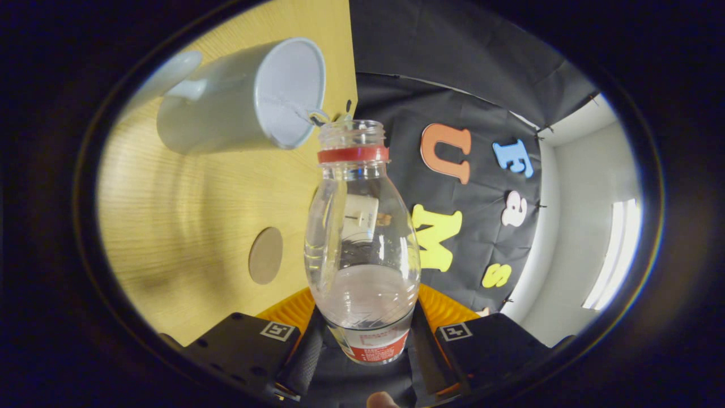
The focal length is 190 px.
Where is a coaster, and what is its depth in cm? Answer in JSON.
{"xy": [265, 255], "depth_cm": 32.4}
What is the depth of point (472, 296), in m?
0.94
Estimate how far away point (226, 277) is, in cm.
20.5
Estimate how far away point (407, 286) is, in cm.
8.9
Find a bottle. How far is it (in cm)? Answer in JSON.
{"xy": [362, 238], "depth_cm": 8.2}
